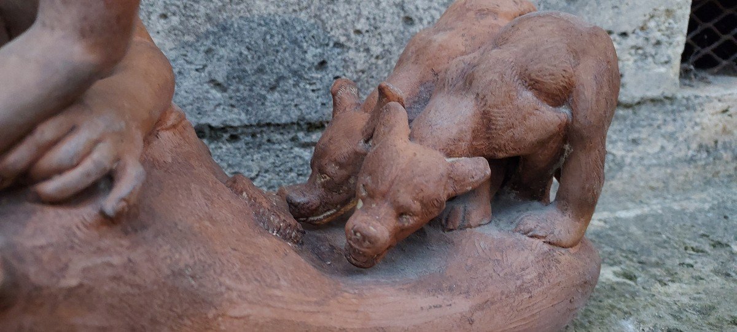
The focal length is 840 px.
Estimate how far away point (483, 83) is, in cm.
67.6
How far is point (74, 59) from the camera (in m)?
0.521
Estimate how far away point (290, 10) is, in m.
0.927
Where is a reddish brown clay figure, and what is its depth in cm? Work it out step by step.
Position in the image: (496, 123)
Edge pixels: (347, 236), (615, 59)
Size in the image = √((615 − 347)² + (236 − 59)²) = 321 px
True size ≈ 26.0 cm
Distance from the camera = focal length × true size ÷ size in the image = 840 × 26.0 ÷ 321 = 68.0 cm
